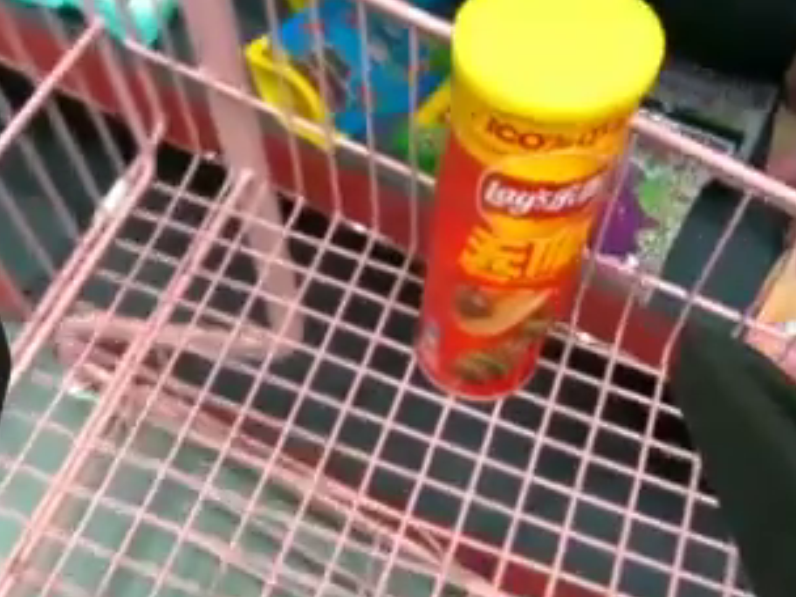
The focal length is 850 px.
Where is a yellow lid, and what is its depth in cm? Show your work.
Pixel: (559, 43)
Opposite edges: (454, 45), (663, 45)
Size in pixels = 663 - 454 = 209 px
Real size: about 6.8 cm
Distance from the camera = focal length * real size / size in pixels = 850 * 6.8 / 209 = 27.7 cm
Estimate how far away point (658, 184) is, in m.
0.605
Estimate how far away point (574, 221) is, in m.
0.324
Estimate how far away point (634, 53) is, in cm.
27.6
